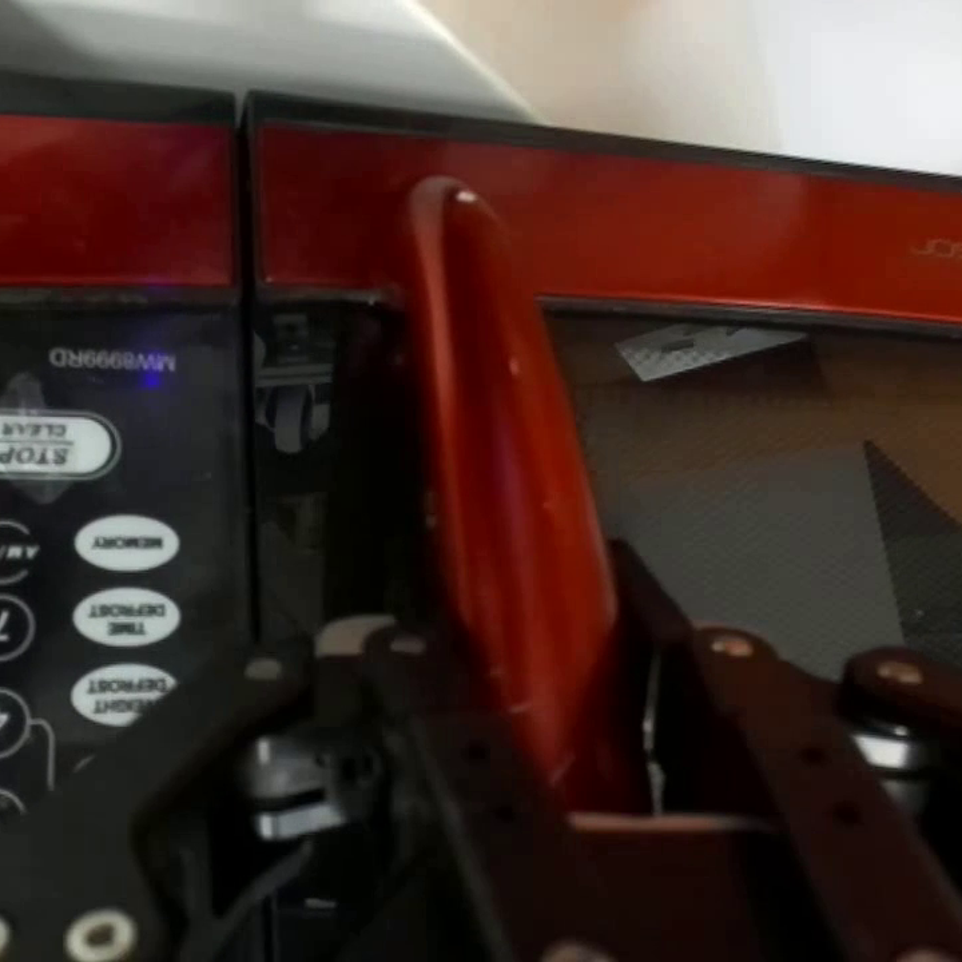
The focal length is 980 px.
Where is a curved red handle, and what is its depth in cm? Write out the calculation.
Location: (521, 552)
Edge pixels: (430, 518), (586, 481)
Span in pixels = √((586 − 430)² + (518 − 481)²) = 160 px
Physical span ≈ 2.4 cm
Depth = focal length × physical span / span in pixels = 980 × 2.4 / 160 = 14.7 cm
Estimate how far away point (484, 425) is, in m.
0.15
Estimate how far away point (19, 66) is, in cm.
22.9
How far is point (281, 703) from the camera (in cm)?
11.4
